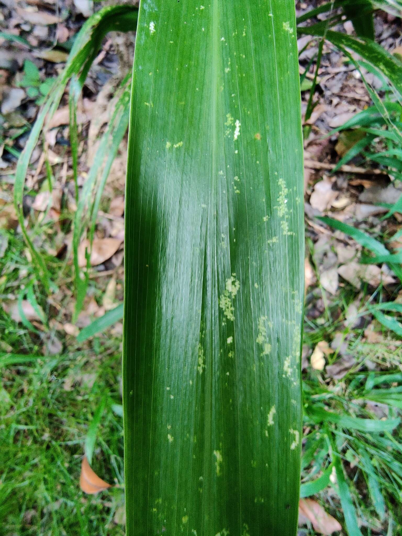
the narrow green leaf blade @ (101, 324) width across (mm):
17
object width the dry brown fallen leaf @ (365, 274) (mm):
34
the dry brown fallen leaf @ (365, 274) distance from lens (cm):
51.5
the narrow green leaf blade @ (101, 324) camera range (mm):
478
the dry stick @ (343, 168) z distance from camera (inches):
20.8
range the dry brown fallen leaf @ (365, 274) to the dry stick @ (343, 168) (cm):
15.4
